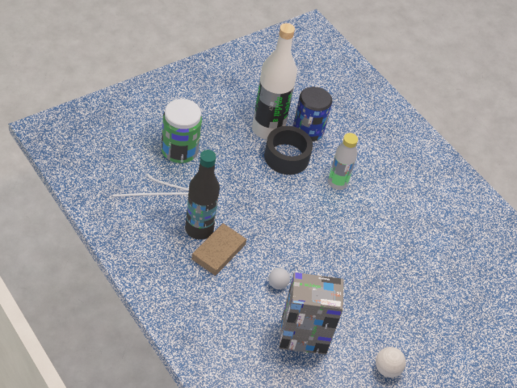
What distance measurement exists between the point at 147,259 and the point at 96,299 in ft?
3.35

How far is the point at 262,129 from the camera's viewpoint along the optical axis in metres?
2.07

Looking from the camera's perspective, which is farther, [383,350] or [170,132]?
[170,132]

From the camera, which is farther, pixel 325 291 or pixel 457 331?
pixel 457 331

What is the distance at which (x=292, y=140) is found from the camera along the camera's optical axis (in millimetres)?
2071

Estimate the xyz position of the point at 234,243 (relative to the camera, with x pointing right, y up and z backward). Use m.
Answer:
(-0.048, -0.101, -1.871)

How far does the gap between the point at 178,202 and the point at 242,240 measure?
6.75 inches

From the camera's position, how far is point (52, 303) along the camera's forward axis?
278.6 centimetres

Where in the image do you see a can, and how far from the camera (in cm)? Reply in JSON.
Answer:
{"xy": [313, 111], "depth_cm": 201.8}

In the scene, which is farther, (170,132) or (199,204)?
(170,132)

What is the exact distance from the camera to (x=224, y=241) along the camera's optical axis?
6.142ft

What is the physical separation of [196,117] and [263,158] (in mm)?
202

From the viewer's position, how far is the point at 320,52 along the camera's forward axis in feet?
7.51

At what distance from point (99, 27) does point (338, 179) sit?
72.92 inches

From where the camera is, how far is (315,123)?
2046mm

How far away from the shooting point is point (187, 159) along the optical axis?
200.4 centimetres

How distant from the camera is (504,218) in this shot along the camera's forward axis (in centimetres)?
202.8

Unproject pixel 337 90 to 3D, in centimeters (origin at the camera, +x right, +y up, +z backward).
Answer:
(18.9, 24.9, -221.4)
